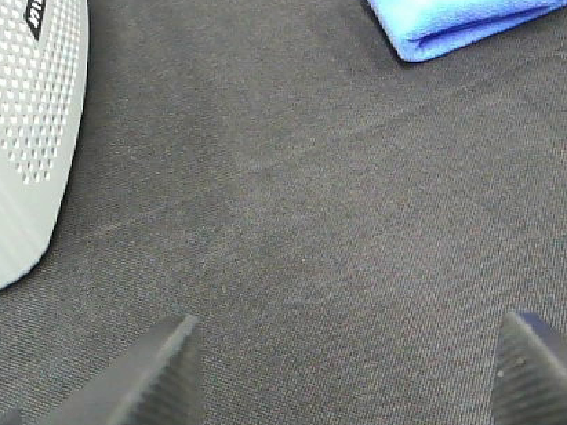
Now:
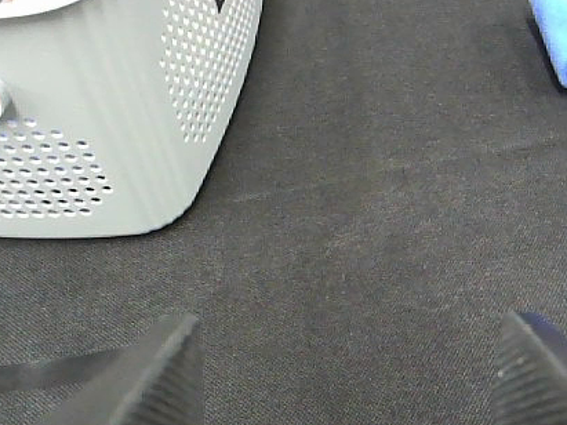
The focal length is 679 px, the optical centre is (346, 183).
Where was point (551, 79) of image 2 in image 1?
[391, 55]
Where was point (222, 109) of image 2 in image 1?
[63, 142]
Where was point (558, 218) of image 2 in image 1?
[420, 187]
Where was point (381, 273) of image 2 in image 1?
[261, 277]
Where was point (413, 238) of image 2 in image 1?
[287, 234]
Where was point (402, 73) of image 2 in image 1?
[248, 72]
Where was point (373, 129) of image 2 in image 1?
[228, 133]
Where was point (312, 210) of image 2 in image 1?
[180, 227]
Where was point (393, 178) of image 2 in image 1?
[258, 179]
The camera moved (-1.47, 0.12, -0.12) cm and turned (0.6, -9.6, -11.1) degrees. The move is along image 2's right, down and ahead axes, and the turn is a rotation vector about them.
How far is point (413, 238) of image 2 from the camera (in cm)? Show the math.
In image 1: (287, 234)
Lens distortion: small
Corrected for the turn = (287, 234) rotated by (-0.6, 9.6, 11.1) degrees = (391, 240)
Shift in x = 391 - 413 = -22 px
Pixels from centre = 391 - 346 = 45 px
Depth = (focal length * move right - pixels from centre * move ahead) / shift = (679 * (-1.47) - 45 * (-0.12)) / (-22) = (-998.13 - (-5.4)) / (-22) = -992.73 / (-22) = 45.1 cm
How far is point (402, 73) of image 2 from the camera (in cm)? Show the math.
In image 1: (248, 72)
Lens distortion: small
Corrected for the turn = (248, 72) rotated by (-0.6, 9.6, 11.1) degrees = (384, 74)
Shift in x = 384 - 402 = -18 px
Pixels from centre = 384 - 346 = 38 px
Depth = (focal length * move right - pixels from centre * move ahead) / shift = (679 * (-1.47) - 38 * (-0.12)) / (-18) = (-998.13 - (-4.56)) / (-18) = -993.57 / (-18) = 55.2 cm
